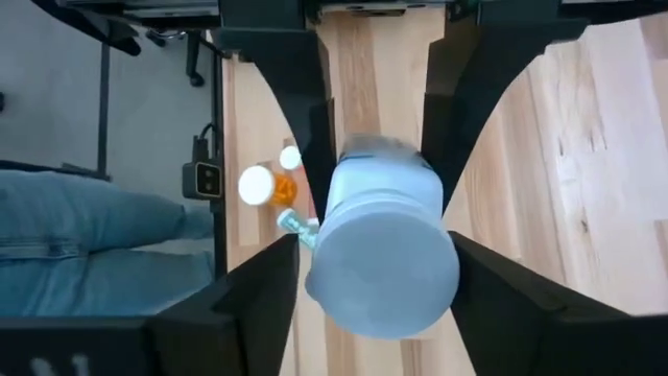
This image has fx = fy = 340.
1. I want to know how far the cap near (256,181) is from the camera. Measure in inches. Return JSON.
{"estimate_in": 15.0}
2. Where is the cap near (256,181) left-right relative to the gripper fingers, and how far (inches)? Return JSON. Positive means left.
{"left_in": 4.0}
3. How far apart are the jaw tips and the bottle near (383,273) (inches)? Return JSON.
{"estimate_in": 0.8}
